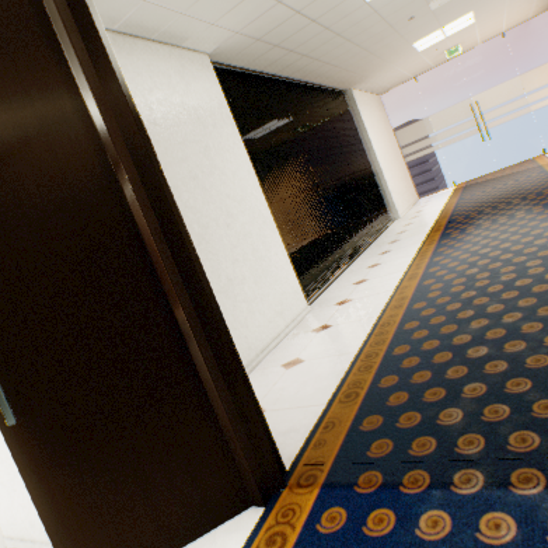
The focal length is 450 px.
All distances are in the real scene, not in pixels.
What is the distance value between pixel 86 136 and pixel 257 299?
2676 mm

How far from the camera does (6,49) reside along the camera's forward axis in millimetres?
1627

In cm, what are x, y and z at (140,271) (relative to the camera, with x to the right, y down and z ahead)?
(-57, -1, 181)

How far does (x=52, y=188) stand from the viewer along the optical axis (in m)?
1.68

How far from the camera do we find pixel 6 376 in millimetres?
1592

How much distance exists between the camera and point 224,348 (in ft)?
6.40

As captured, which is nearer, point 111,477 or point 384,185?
point 111,477

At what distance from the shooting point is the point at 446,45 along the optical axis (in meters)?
9.97

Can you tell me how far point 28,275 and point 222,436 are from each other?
1054mm

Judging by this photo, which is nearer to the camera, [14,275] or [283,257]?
[14,275]

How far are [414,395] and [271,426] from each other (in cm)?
81

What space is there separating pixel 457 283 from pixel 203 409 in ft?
9.54

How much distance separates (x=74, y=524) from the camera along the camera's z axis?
1.68 m

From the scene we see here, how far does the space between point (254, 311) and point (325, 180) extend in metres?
3.92

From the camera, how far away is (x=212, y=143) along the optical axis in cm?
431

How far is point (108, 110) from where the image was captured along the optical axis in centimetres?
177

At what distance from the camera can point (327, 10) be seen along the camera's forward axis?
16.7 feet

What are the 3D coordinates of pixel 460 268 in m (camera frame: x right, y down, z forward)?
(1.70, -0.05, 4.56)

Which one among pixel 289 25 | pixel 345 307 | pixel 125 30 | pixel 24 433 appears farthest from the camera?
pixel 289 25

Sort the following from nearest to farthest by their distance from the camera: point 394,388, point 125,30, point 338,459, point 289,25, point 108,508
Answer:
point 108,508
point 338,459
point 394,388
point 125,30
point 289,25

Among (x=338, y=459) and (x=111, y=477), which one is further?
(x=338, y=459)

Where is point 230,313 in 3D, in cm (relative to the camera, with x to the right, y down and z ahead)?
(-39, 33, 379)

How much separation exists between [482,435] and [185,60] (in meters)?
3.99
